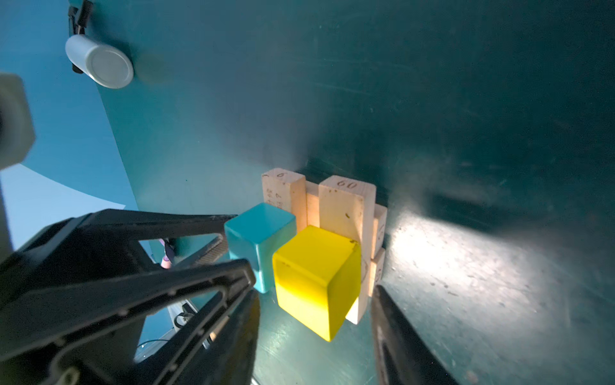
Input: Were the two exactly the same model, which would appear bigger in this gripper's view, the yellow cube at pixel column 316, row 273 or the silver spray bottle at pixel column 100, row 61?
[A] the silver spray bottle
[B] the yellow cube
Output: B
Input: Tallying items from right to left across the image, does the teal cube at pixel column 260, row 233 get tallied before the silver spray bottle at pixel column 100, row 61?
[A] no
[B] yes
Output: B
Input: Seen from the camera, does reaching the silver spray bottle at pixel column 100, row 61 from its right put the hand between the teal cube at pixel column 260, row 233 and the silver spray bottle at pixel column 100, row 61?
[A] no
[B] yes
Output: B
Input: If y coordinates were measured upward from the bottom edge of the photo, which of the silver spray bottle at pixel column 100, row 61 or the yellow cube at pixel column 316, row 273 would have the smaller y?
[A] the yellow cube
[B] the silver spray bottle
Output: A
